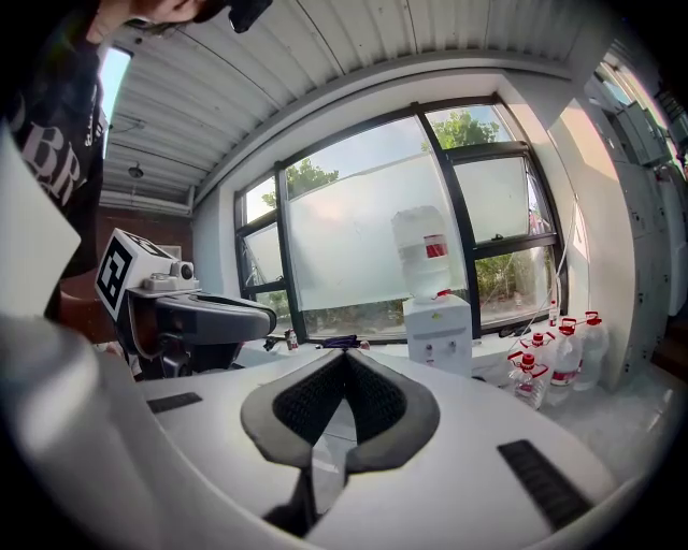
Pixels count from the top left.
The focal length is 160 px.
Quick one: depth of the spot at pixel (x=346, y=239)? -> The camera is 151.3 centimeters from the spot at pixel (x=346, y=239).
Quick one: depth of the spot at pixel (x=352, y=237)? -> The camera is 149.2 centimeters from the spot at pixel (x=352, y=237).
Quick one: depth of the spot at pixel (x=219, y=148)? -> The camera is 149.2 centimeters from the spot at pixel (x=219, y=148).
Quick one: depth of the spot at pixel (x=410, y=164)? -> The camera is 126.3 centimeters from the spot at pixel (x=410, y=164).
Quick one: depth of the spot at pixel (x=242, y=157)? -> The camera is 158.6 centimeters from the spot at pixel (x=242, y=157).
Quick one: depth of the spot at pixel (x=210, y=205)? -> The camera is 197.9 centimeters from the spot at pixel (x=210, y=205).
